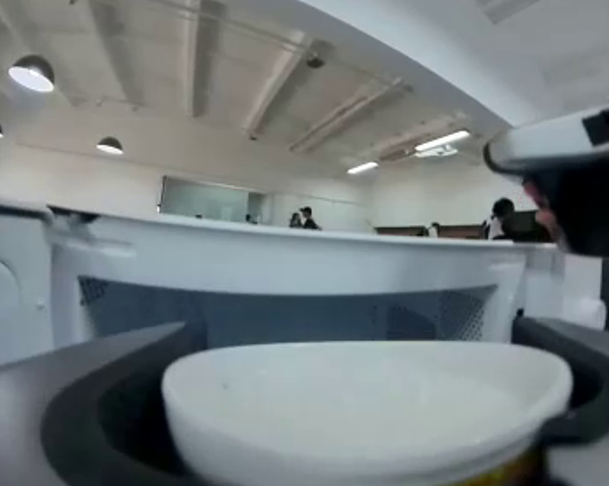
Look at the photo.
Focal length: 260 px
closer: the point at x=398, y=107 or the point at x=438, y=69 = the point at x=438, y=69
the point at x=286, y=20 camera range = 1.09 metres
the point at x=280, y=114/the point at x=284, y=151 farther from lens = the point at x=284, y=151
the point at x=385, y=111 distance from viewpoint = 4.37 metres
